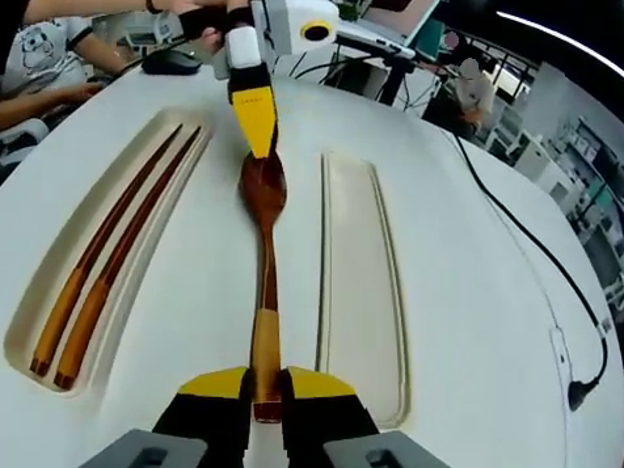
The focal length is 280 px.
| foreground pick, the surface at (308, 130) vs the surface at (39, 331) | surface at (39, 331) |
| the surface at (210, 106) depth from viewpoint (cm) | 27 |
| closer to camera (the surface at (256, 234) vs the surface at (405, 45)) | surface at (256, 234) |
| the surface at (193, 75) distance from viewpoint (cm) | 34 |
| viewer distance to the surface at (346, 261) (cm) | 18 |
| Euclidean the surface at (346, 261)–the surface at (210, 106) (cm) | 23 |
